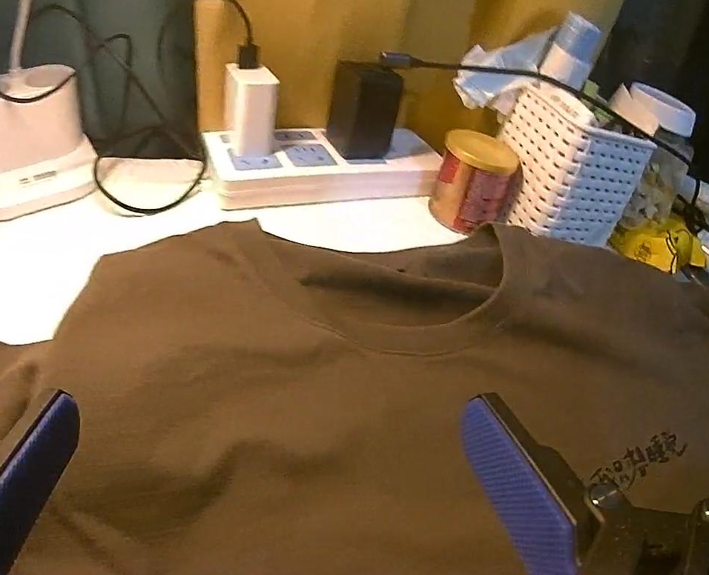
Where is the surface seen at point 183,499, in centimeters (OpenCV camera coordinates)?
(-6.0, 8.1, 14.7)

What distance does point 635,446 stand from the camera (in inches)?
8.53

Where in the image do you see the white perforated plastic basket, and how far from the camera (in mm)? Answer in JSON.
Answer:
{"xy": [572, 168], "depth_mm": 275}

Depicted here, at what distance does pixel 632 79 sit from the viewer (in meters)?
0.582

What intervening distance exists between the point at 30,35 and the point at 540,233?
0.391 m

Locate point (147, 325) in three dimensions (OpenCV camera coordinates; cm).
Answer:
(-8.9, 1.7, 18.0)

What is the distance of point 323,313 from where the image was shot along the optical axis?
0.767 ft

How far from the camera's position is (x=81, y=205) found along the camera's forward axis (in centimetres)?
25.6

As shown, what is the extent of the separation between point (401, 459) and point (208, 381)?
0.091 m

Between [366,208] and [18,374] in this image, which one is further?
[366,208]

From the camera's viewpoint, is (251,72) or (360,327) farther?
(251,72)

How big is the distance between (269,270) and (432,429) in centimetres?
11.8

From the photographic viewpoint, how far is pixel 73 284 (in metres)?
0.212

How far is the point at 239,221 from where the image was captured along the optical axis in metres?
0.260

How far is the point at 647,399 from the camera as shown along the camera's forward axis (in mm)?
241

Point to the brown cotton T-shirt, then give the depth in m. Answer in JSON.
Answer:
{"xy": [313, 443], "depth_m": 0.183}

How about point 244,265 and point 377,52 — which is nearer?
point 244,265

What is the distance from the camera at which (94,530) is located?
12.1 centimetres

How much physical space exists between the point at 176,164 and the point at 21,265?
145mm
